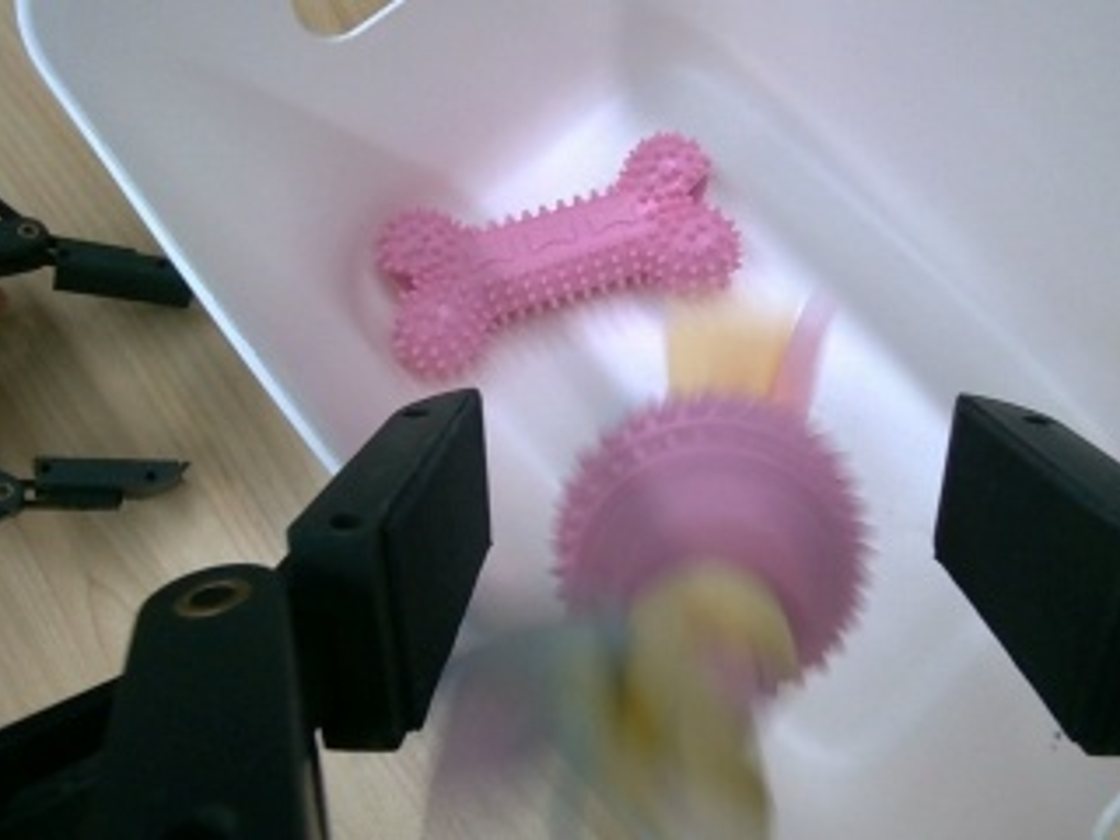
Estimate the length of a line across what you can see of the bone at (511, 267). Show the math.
Real size ≈ 10.6 cm
Edge pixels: (398, 305), (710, 201)
Size in the image = √((710 - 398)² + (305 - 201)²) = 329 px
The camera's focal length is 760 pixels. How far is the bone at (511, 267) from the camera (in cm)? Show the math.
Depth = focal length · real size / size in the image = 760 · 10.6 / 329 = 24.5 cm
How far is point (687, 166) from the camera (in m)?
0.248
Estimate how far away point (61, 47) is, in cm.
13.6
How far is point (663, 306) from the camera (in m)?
0.265
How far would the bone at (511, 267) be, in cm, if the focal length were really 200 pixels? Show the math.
Depth = focal length · real size / size in the image = 200 · 10.6 / 329 = 6.4 cm
